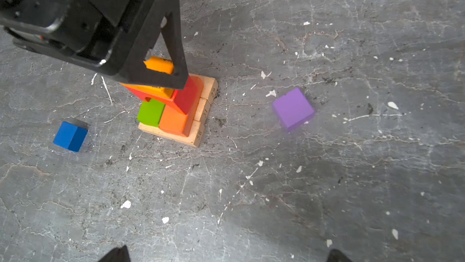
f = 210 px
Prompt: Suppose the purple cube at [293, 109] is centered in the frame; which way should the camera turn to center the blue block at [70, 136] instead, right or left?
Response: left

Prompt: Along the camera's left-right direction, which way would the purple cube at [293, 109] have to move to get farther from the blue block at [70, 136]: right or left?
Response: right

